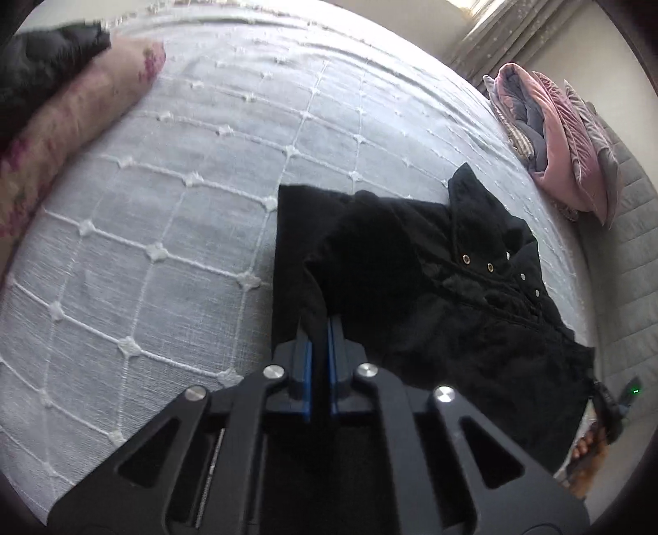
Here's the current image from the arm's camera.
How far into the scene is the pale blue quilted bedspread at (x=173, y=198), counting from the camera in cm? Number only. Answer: 17.0
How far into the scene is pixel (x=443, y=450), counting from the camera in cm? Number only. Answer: 4.4
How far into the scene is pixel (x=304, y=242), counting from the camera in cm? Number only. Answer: 13.9
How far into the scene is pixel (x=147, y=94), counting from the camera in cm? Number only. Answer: 19.3
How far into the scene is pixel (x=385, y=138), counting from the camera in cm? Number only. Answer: 30.8
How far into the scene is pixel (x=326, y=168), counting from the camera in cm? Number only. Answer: 24.1
